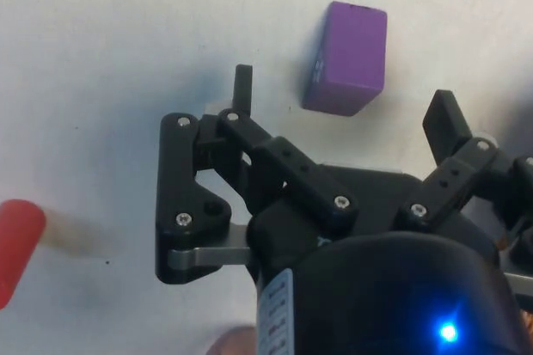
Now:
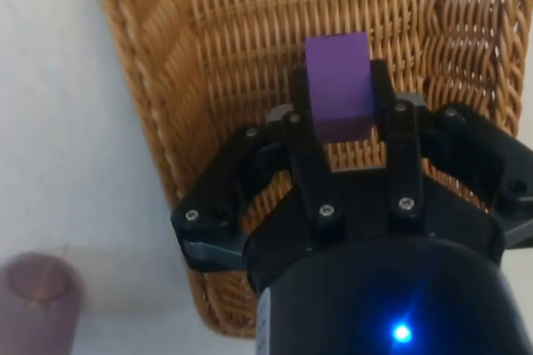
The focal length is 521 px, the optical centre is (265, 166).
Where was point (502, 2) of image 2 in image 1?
out of view
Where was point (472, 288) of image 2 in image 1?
on the gripper
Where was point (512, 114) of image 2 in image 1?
out of view
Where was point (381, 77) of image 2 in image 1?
moved
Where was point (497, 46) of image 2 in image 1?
out of view
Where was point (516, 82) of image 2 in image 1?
out of view
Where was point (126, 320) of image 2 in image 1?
out of view
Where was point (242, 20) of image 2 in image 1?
out of view
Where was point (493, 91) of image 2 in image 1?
out of view
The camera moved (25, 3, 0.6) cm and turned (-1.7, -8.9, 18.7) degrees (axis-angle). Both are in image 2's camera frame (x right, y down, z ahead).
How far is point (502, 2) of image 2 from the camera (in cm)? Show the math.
Same point in image 1: out of view, so can't triangulate
Depth ≈ 24.6 cm
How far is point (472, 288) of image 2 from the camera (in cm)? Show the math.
Same point in image 1: it moves with the camera, so can't triangulate
Depth ≈ 11.1 cm
